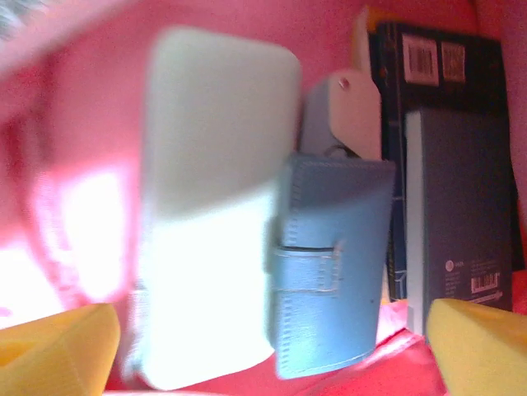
Query: Do the gripper's fingertips sit more than 80 mm away from the dark book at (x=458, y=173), measured in a straight line? (yes/no)
Result: yes
Query: Toward the blue wallet: must the dark book shift left or right in the frame?
Result: left
Query: Is the dark book down or up from the blue wallet, going by the image?
Result: up
Query: With a forward move of 100 mm, do the fingertips end up short of where they'd be level with the blue wallet? (yes/no)
Result: no
